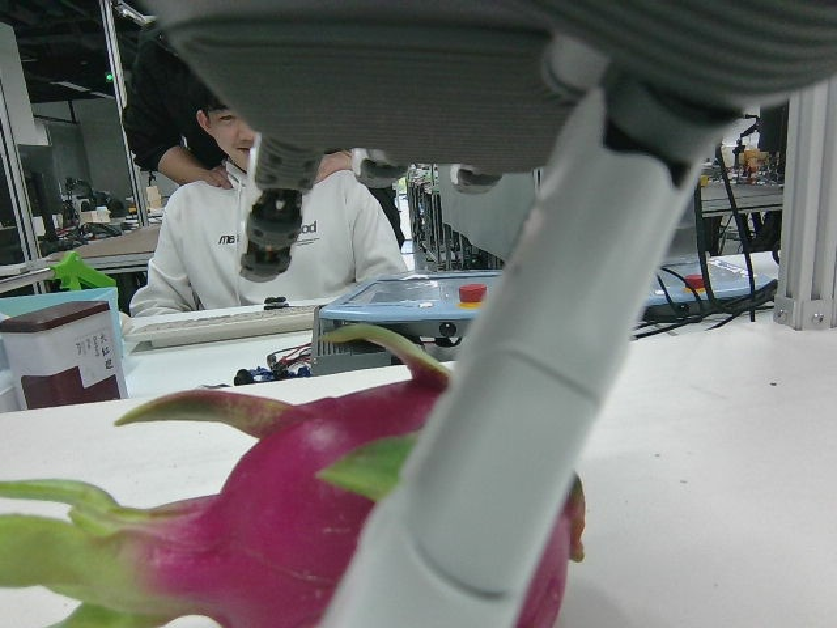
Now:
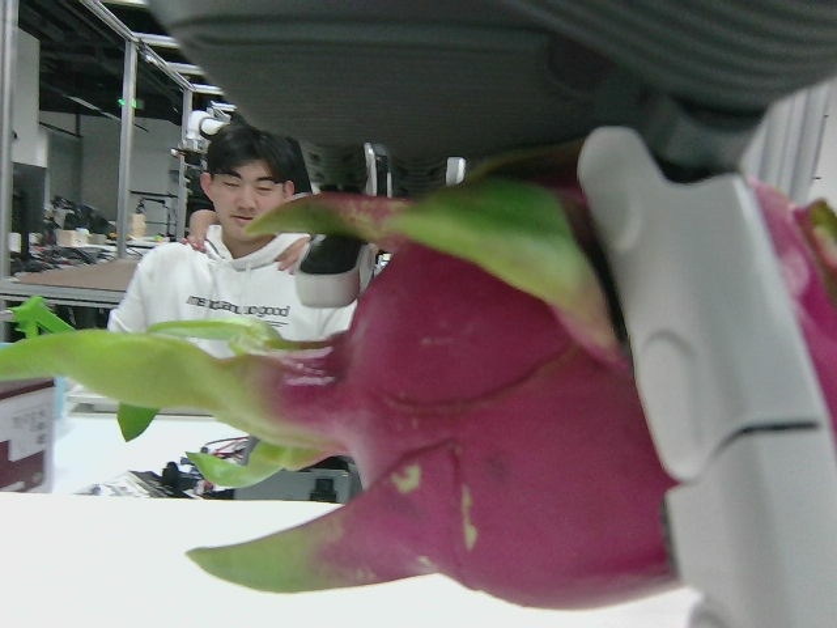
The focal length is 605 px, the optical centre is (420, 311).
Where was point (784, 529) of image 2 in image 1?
out of view
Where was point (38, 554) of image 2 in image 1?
[132, 443]
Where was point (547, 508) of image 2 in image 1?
out of view
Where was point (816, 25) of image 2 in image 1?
on the gripper
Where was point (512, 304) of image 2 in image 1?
out of view
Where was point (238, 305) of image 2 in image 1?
hidden
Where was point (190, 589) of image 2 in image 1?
hidden
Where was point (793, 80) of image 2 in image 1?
on the gripper
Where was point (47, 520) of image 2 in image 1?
hidden
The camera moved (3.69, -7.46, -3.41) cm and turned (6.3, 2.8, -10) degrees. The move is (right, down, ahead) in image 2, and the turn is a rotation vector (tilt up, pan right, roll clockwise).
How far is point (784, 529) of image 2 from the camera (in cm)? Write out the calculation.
Match in image 1: out of view, so can't triangulate
Depth by eye ≈ 6.3 cm
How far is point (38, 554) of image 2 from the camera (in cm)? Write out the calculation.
Match in image 1: (132, 443)
Lens distortion: small
Corrected for the turn = (132, 443) rotated by (-6.3, -2.8, 10) degrees = (61, 461)
Parallax in y = 461 − 554 = -93 px
Pixels from centre = 461 − 311 = 150 px
Depth = (focal length × move down − pixels from centre × move ahead) ÷ parallax = (605 × (-7.46) − 150 × (-3.41)) ÷ (-93) = (-4513.3 − (-511.5)) ÷ (-93) = -4001.8 ÷ (-93) = 43.0 cm
